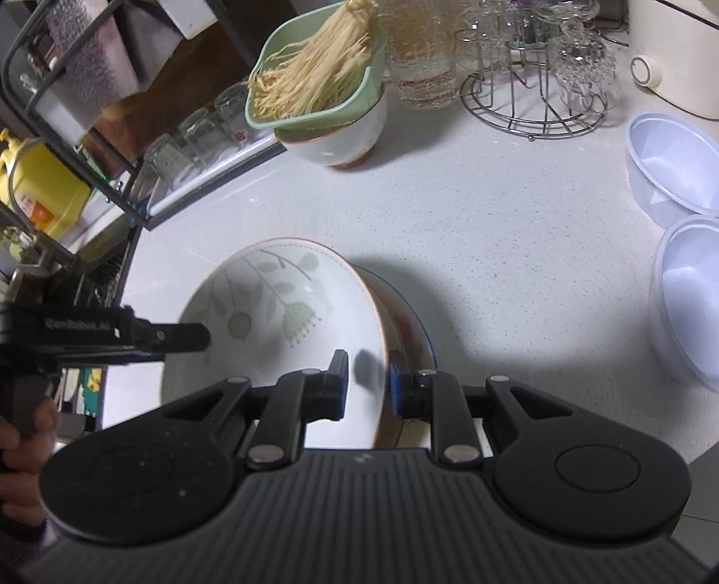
Question: How far is the point at (x=556, y=255) from where the picture was taken, in meters?
Answer: 0.212 meters

Question: Say which is nearer to the lens: the point at (x=647, y=250) or the point at (x=258, y=400).
Answer: The point at (x=258, y=400)

Question: I'd like the distance from the camera to the point at (x=399, y=218). Answer in meters.
Answer: 0.278 meters

Question: camera to the point at (x=435, y=17) distance pls
Answer in meters.
Answer: 0.268 meters

Question: From the camera, how far is the point at (x=402, y=374), in meters?
Answer: 0.105 meters

Question: Where along the depth axis is the point at (x=169, y=230), counting from the camera, in meters?
Answer: 0.420 meters

